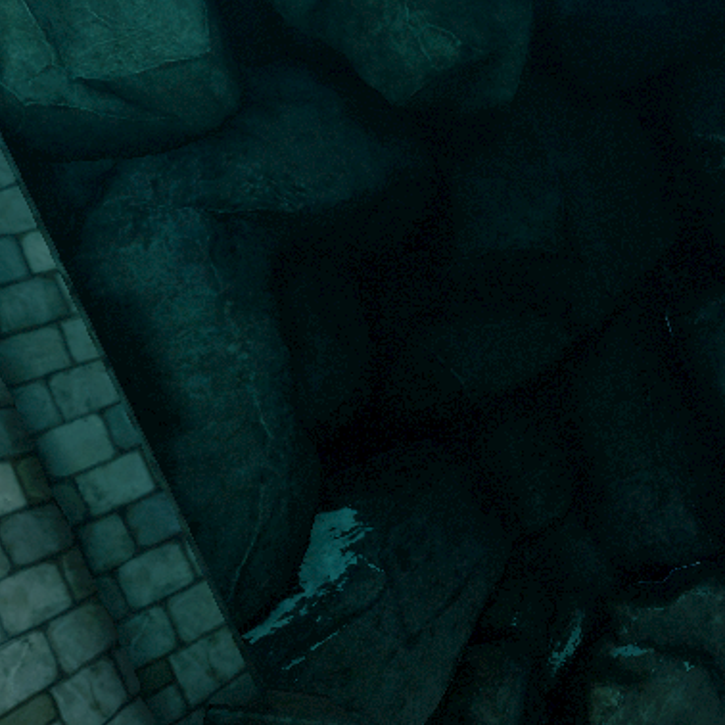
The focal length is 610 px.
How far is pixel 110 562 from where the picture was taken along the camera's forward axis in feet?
13.2

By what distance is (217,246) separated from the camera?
5.98 m

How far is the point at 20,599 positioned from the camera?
3.57 meters

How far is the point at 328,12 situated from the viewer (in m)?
6.19

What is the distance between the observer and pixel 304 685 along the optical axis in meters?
7.17

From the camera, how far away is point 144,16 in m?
4.93

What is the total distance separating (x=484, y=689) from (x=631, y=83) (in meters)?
9.84

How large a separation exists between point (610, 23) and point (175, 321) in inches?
281

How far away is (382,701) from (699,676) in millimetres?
6284

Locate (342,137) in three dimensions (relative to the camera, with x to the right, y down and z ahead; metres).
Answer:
(-0.18, -2.48, 7.02)

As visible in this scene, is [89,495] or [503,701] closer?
[89,495]

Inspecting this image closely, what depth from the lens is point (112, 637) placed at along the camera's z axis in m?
3.88

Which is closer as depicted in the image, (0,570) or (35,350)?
(0,570)

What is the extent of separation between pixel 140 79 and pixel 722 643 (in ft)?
38.8

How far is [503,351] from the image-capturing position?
33.2 feet

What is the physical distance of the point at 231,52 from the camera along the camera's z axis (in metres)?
5.45

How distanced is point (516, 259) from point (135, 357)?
6128mm

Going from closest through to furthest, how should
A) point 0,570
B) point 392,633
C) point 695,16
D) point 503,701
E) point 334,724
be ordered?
1. point 0,570
2. point 334,724
3. point 392,633
4. point 695,16
5. point 503,701

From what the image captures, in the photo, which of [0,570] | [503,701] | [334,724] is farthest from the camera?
[503,701]

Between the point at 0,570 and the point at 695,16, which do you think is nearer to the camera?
the point at 0,570

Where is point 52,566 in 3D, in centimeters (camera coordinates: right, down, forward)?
(-183, 124, 381)

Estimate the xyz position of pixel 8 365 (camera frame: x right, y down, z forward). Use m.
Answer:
(-2.25, 0.04, 4.20)

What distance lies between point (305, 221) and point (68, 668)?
4.59m
